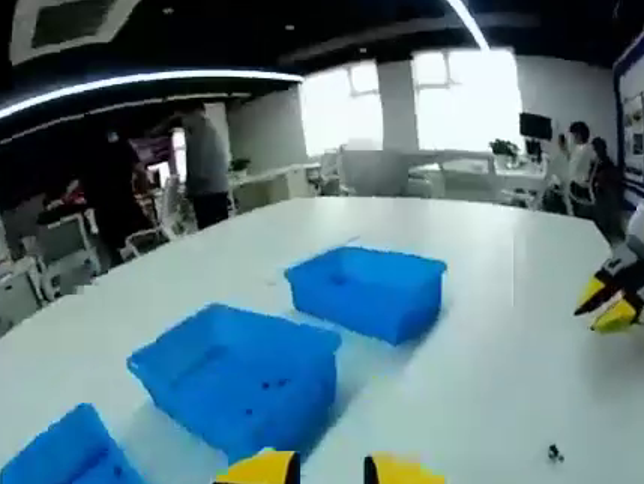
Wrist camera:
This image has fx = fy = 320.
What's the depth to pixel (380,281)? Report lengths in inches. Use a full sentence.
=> Pixel (380,281) is at a depth of 16.6 in.
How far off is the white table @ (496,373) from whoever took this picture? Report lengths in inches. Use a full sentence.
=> The z-distance from the camera to the white table @ (496,373) is 9.2 in.
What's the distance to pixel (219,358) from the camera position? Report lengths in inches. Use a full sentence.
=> The depth at pixel (219,358) is 12.1 in.
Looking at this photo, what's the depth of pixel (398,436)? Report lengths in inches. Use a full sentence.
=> From the viewpoint of this photo, pixel (398,436) is 7.5 in away.
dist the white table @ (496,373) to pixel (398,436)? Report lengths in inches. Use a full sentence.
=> The estimated distance from pixel (398,436) to the white table @ (496,373) is 4.5 in.
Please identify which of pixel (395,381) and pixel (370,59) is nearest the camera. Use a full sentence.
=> Measured from the camera, the closer of pixel (395,381) and pixel (370,59) is pixel (395,381).
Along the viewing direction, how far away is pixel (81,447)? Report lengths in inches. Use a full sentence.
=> Pixel (81,447) sits 6.5 in from the camera.
